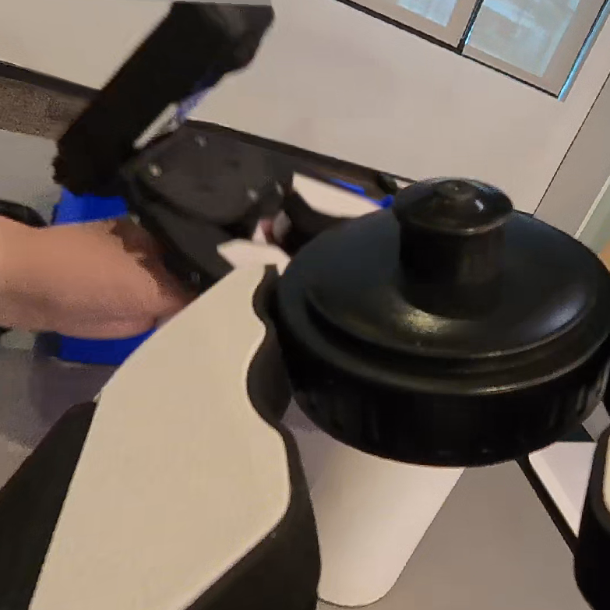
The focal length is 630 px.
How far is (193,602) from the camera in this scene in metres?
0.069

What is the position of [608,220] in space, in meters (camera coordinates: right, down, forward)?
(1.884, -0.533, 3.544)

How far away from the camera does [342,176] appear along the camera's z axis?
325.3 cm

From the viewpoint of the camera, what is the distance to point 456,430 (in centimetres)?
10.0

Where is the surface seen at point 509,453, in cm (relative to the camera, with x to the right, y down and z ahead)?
(3.5, 2.5, 10.2)

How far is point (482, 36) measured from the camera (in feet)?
10.111

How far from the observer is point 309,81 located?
2999mm

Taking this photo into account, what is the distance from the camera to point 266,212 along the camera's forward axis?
0.316 m

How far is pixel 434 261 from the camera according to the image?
0.347 ft

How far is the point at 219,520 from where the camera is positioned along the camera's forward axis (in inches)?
3.03

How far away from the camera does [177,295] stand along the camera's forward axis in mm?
319
